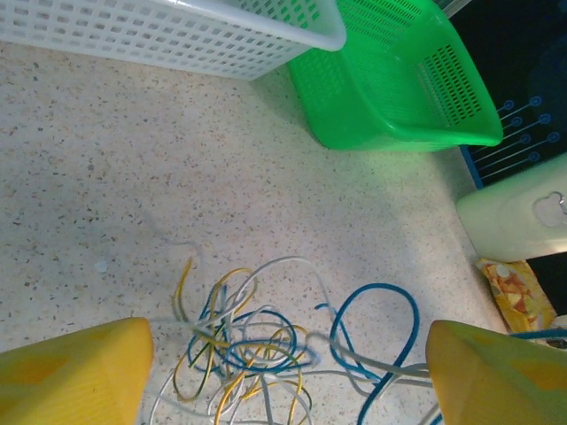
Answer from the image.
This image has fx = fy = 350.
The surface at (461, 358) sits 77 mm from the camera.
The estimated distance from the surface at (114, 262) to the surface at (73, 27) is 158 mm.
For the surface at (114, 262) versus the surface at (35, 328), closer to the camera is the surface at (35, 328).
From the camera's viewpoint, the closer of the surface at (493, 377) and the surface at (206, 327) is the surface at (493, 377).
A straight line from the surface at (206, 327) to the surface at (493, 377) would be 209 mm long.
